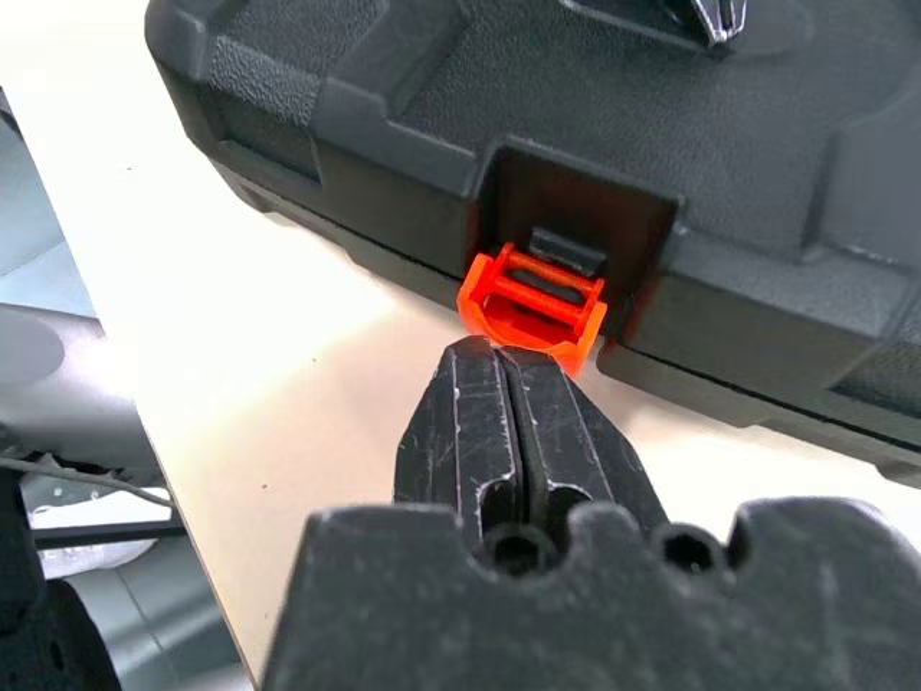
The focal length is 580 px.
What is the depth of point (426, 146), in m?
0.105
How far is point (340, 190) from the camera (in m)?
0.123
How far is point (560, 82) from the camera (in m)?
0.110
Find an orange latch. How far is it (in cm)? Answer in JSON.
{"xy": [536, 300], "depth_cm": 11.3}
